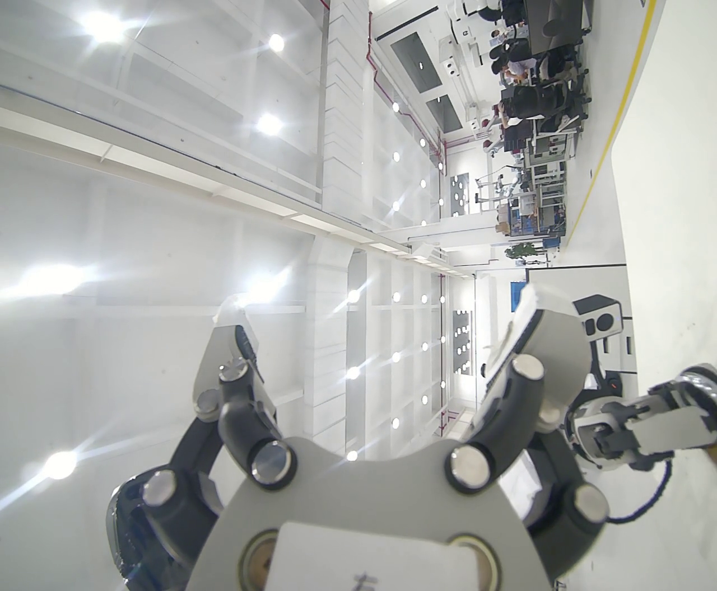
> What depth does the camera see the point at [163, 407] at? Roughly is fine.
Approximately 2.4m.
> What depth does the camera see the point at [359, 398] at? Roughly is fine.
Approximately 4.4m.
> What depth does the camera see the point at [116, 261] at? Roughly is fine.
Approximately 2.2m.
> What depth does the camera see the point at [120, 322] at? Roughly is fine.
Approximately 2.2m.
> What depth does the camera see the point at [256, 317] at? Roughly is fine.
Approximately 3.3m.
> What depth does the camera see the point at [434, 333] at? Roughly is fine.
Approximately 6.2m.
